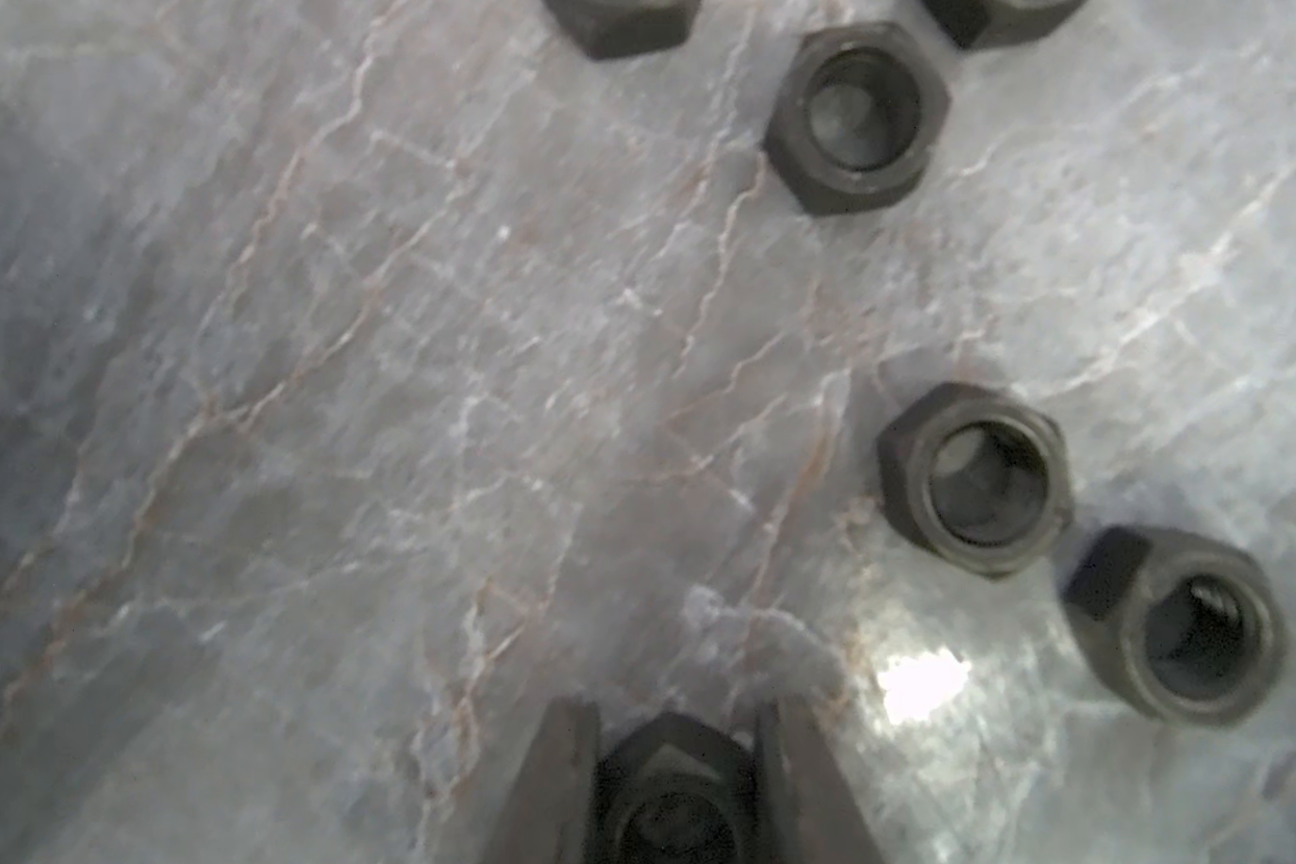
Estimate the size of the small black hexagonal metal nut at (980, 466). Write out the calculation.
Real size: about 2.0 cm
Edge pixels: (937, 554), (1013, 401)
Size in the image = sqrt((1013 - 937)^2 + (554 - 401)^2) = 171 px
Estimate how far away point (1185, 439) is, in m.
0.099
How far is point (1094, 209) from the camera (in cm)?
10.0
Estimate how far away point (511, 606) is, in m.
0.100
